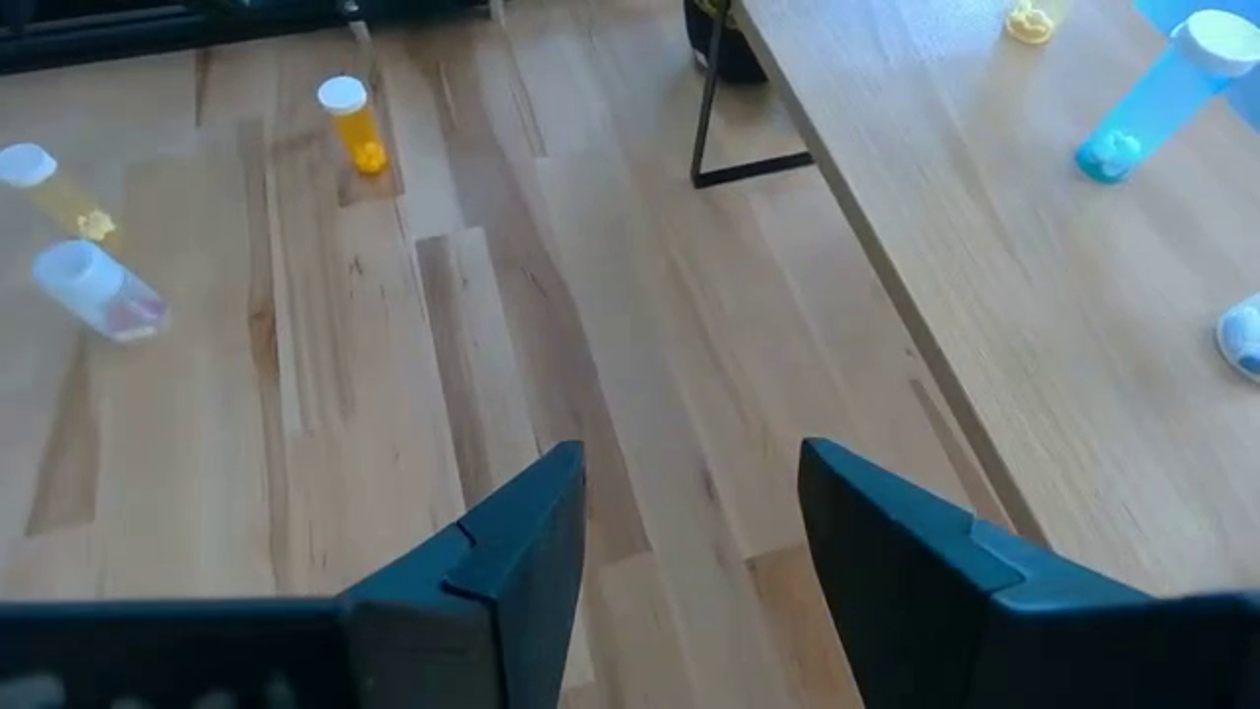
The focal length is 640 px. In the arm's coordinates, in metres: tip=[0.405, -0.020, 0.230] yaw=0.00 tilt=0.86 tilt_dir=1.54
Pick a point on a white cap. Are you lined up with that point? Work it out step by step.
White cap: at (28, 166)
Spot straight below the gripper: (650, 623)
Error right in the image ≈ -0.320 m
Error up in the image ≈ 0.204 m
Image right, in the arm's axes = (cos(yaw), sin(yaw)) = (cos(0.00), sin(0.00)) = (1.000, 0.000)
Image up, in the arm's axes = (-sin(yaw), cos(yaw)) = (0.000, 1.000)
Move = error right × image right + error up × image up = -0.320 × (1.000, 0.000) + 0.204 × (0.000, 1.000) = (-0.320, 0.204) m
New position = tip + move = (0.405, -0.020) + (-0.320, 0.204) = (0.085, 0.184) m
Length of the move = √((-0.320)² + 0.204²) = 0.379 m
Lined up (within 0.02 m)? 0.379 ≥ 0.02, so no
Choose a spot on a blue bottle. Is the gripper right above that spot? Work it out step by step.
Blue bottle: at (1209, 58)
Spot straight below the gripper: (650, 623)
Error right in the image ≈ 0.181 m
Error up in the image ≈ 0.155 m
Image right, in the arm's axes = (cos(yaw), sin(yaw)) = (cos(0.00), sin(0.00)) = (1.000, 0.000)
Image up, in the arm's axes = (-sin(yaw), cos(yaw)) = (0.000, 1.000)
Move = error right × image right + error up × image up = 0.181 × (1.000, 0.000) + 0.155 × (0.000, 1.000) = (0.181, 0.155) m
New position = tip + move = (0.405, -0.020) + (0.181, 0.155) = (0.586, 0.135) m
Length of the move = √(0.181² + 0.155²) = 0.238 m
Lined up (within 0.02 m)? 0.238 ≥ 0.02, so no
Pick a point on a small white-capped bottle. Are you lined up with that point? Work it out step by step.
Small white-capped bottle: at (85, 278)
Spot straight below the gripper: (650, 623)
Error right in the image ≈ -0.287 m
Error up in the image ≈ 0.151 m
Image right, in the arm's axes = (cos(yaw), sin(yaw)) = (cos(0.00), sin(0.00)) = (1.000, 0.000)
Image up, in the arm's axes = (-sin(yaw), cos(yaw)) = (0.000, 1.000)
Move = error right × image right + error up × image up = -0.287 × (1.000, 0.000) + 0.151 × (0.000, 1.000) = (-0.287, 0.151) m
New position = tip + move = (0.405, -0.020) + (-0.287, 0.151) = (0.118, 0.131) m
Length of the move = √((-0.287)² + 0.151²) = 0.324 m
Lined up (within 0.02 m)? 0.324 ≥ 0.02, so no
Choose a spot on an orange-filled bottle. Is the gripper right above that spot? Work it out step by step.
Orange-filled bottle: at (343, 91)
Spot straight below the gripper: (650, 623)
Error right in the image ≈ -0.187 m
Error up in the image ≈ 0.287 m
Image right, in the arm's axes = (cos(yaw), sin(yaw)) = (cos(0.00), sin(0.00)) = (1.000, 0.000)
Image up, in the arm's axes = (-sin(yaw), cos(yaw)) = (0.000, 1.000)
Move = error right × image right + error up × image up = -0.187 × (1.000, 0.000) + 0.287 × (0.000, 1.000) = (-0.187, 0.287) m
New position = tip + move = (0.405, -0.020) + (-0.187, 0.287) = (0.218, 0.267) m
Length of the move = √((-0.187)² + 0.287²) = 0.343 m
Lined up (within 0.02 m)? 0.343 ≥ 0.02, so no
